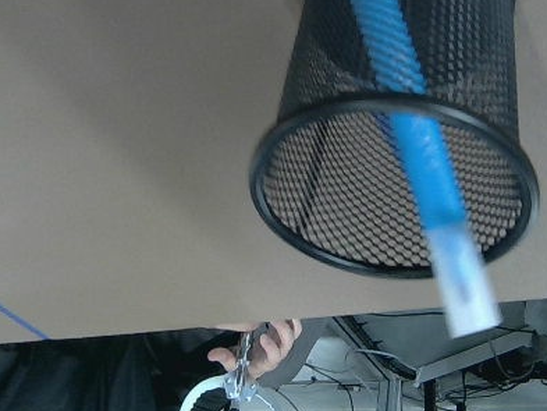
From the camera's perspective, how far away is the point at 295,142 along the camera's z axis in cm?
24.1

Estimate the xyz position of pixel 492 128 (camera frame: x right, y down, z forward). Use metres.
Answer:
(0.060, -0.021, 0.174)

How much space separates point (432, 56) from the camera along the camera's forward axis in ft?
0.624

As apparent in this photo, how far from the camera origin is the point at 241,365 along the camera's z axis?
30.39 inches

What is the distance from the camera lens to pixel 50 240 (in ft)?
1.546

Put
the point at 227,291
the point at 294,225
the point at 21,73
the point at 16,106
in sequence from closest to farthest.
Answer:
the point at 294,225 → the point at 21,73 → the point at 16,106 → the point at 227,291

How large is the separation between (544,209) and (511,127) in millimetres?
169

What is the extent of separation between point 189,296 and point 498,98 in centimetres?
34.6

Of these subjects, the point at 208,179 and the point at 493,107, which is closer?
the point at 493,107

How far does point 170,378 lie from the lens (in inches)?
42.54

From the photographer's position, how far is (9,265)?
0.518m

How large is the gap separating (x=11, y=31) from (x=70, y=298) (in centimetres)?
28.4

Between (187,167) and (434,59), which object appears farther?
(187,167)

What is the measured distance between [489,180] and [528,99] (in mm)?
79

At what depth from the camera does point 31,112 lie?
0.359 m

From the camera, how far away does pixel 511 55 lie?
0.703ft

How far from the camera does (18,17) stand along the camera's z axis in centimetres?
30.3

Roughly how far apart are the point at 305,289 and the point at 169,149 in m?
0.152

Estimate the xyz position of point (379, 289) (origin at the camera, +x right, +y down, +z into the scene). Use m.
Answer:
(0.072, 0.057, 0.435)

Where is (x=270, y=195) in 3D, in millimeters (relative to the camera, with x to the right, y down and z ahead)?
(-1, -3, 220)

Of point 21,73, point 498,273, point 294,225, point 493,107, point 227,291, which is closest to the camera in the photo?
point 493,107

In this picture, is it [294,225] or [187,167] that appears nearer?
[294,225]

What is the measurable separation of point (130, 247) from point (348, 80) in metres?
0.300
